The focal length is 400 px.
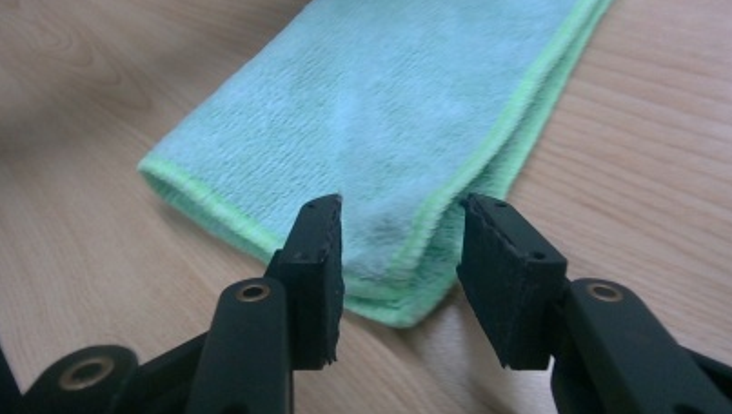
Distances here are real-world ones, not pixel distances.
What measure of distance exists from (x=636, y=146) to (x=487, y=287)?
0.09 meters

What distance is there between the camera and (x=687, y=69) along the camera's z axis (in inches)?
5.81

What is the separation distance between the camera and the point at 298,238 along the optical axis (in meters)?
0.08

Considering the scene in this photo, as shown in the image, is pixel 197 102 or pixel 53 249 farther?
pixel 197 102

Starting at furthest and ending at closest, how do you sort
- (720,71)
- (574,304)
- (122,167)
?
1. (122,167)
2. (720,71)
3. (574,304)

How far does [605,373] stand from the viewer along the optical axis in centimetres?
5.2

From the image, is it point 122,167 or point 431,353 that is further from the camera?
point 122,167

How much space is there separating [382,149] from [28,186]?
0.17 metres

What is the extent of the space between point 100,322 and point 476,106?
155mm

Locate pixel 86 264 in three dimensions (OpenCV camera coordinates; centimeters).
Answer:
(-10.7, 2.2, 15.1)

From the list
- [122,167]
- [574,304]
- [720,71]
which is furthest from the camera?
[122,167]

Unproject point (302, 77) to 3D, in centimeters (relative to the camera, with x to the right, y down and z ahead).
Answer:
(-2.7, -5.5, 16.7)

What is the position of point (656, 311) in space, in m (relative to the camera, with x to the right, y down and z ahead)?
(0.077, 0.028, 0.103)

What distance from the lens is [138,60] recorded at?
23.2cm

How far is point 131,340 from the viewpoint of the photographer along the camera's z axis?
0.13 meters

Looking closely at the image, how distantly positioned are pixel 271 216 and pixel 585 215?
0.10m

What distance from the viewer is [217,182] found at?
14.1 cm

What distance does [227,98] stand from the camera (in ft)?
0.53

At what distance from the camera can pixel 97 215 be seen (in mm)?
165

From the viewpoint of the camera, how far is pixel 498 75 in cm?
15.6

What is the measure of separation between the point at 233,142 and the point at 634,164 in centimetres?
14.2

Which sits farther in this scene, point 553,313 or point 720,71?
point 720,71

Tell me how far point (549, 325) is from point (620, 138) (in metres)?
0.10
